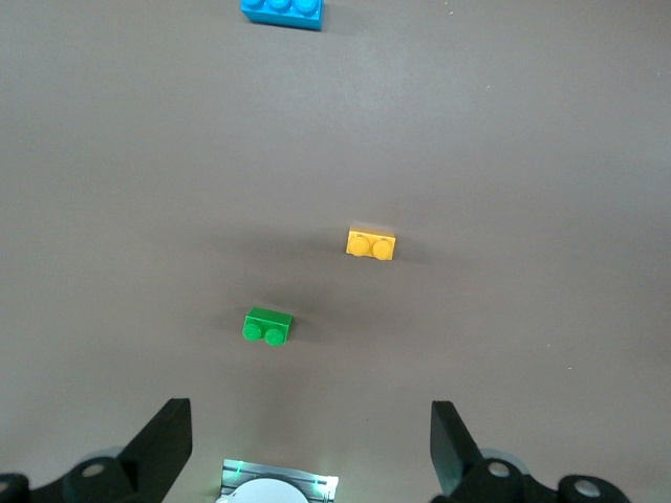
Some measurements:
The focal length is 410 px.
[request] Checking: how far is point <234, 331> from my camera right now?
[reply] Approximately 24.9 in.
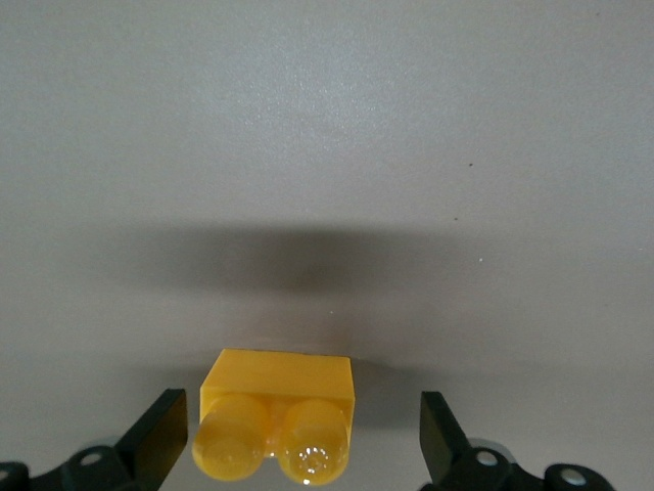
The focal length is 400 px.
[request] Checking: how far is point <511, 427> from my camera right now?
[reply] Approximately 8.3 in.
